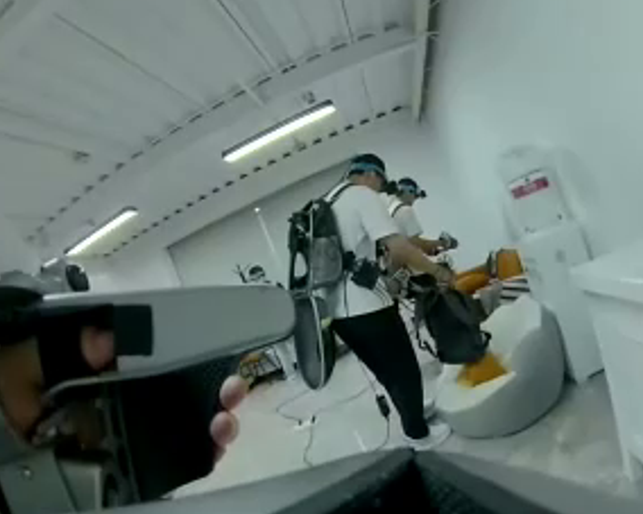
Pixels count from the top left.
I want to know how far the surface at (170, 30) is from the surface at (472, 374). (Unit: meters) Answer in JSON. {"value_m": 2.83}
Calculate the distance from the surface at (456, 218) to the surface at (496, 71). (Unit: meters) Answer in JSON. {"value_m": 2.57}
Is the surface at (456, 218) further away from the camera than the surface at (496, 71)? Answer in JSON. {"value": true}
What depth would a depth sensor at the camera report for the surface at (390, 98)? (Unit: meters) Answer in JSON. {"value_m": 4.18}
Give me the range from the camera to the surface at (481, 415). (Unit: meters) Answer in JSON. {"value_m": 1.39}
